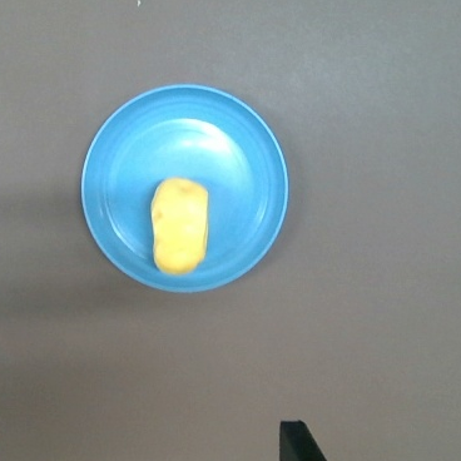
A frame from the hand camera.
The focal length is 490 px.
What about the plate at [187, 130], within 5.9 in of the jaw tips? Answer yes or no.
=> no
